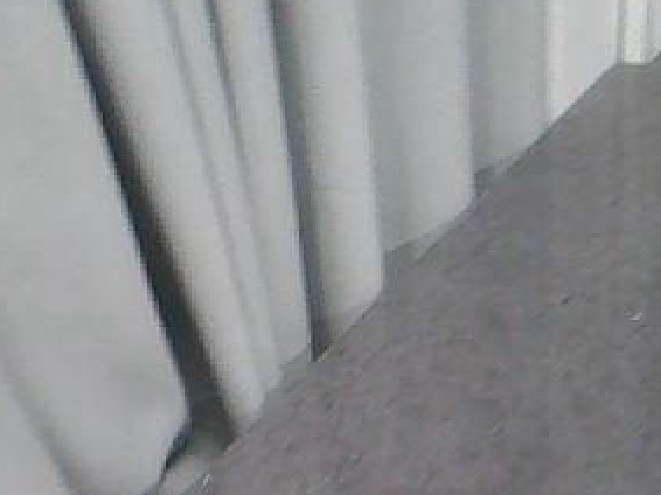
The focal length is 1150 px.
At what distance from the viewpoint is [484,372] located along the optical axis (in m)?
0.600

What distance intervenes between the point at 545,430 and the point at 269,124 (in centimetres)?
20.4

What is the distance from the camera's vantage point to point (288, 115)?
0.623m

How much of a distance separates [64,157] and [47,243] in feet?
0.122

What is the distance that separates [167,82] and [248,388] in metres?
0.182

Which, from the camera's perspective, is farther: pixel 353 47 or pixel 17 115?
pixel 353 47

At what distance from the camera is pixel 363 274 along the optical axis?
2.232ft

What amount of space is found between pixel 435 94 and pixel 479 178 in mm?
107

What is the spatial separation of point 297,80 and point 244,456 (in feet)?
0.648

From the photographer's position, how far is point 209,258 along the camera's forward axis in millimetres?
548

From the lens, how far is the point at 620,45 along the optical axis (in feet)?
2.973

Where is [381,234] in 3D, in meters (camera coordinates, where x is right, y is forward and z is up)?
(0.033, 0.732, 0.008)

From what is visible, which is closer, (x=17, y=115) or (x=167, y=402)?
(x=17, y=115)

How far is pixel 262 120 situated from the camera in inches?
22.83

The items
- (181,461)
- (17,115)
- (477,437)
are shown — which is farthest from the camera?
(181,461)

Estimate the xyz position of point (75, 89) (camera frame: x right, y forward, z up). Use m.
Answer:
(-0.103, 0.467, 0.063)

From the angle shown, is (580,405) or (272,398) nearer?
(580,405)

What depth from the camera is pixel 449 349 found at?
24.44 inches

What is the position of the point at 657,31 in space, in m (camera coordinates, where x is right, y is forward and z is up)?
(0.254, 0.914, 0.167)

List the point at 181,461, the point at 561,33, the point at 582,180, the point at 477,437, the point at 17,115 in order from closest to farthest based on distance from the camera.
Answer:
the point at 17,115 < the point at 477,437 < the point at 181,461 < the point at 582,180 < the point at 561,33

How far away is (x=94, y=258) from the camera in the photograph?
1.656 ft

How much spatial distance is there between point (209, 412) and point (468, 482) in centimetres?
15.4

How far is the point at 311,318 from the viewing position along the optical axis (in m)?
0.682
